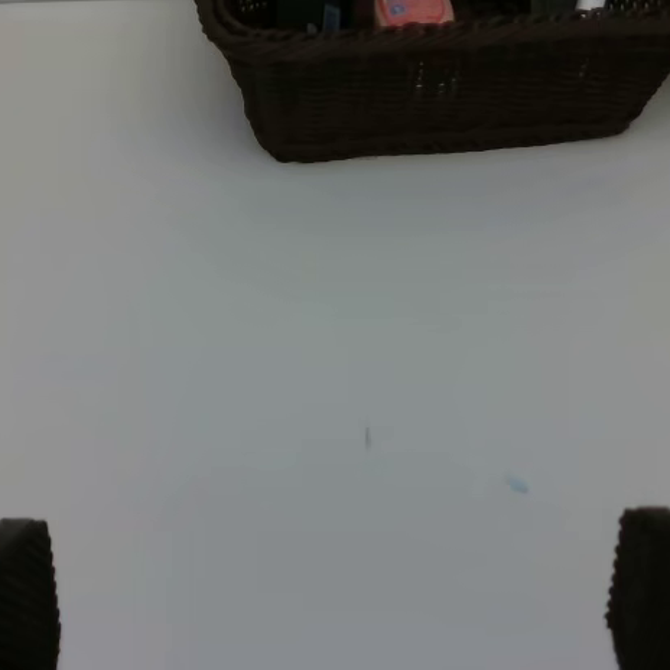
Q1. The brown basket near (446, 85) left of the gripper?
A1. No.

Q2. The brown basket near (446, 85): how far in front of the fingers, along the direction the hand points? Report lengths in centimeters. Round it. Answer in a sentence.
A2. Depth-wise, along the approach, the brown basket near (446, 85) lies in front of the fingers by 26 centimeters.

